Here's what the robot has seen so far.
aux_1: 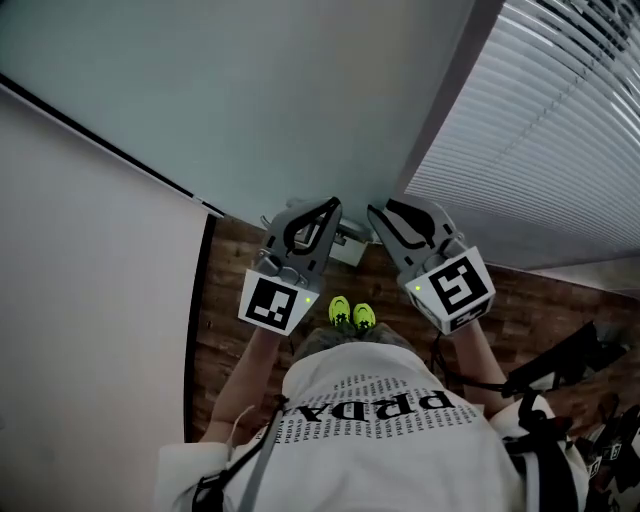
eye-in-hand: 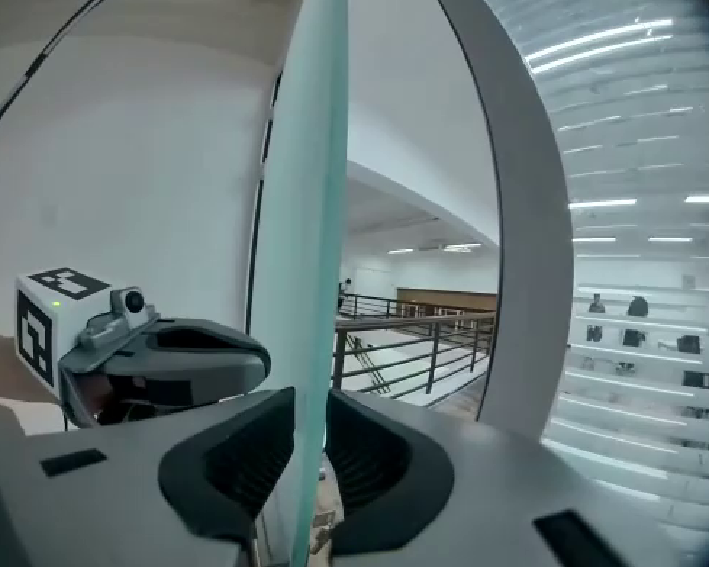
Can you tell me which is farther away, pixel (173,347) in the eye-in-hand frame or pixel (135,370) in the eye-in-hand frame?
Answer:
pixel (173,347) in the eye-in-hand frame
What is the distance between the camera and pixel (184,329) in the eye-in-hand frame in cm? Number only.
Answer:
13.8
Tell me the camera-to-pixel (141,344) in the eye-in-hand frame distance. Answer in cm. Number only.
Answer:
10.3
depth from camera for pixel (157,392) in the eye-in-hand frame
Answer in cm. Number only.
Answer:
8.7
